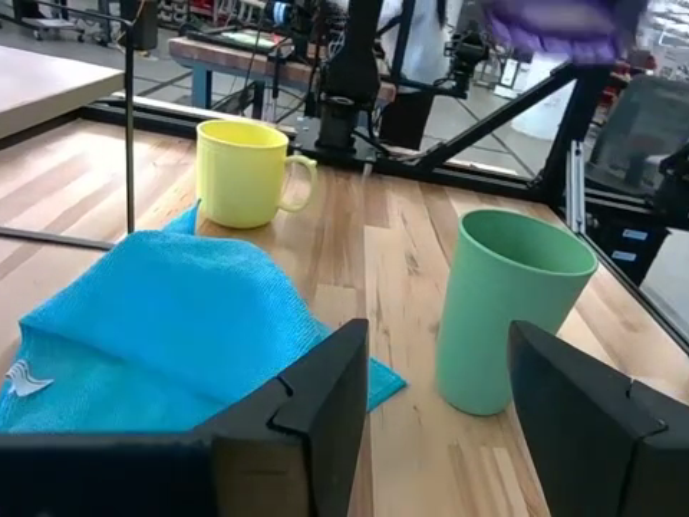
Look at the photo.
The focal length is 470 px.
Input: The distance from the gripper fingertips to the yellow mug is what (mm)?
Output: 375
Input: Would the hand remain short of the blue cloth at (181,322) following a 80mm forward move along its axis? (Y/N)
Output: Y
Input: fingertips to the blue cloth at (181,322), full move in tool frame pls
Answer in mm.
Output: 147 to the left, 76 down, 158 forward
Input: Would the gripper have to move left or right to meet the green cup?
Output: right
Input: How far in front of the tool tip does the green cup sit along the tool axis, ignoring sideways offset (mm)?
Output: 135
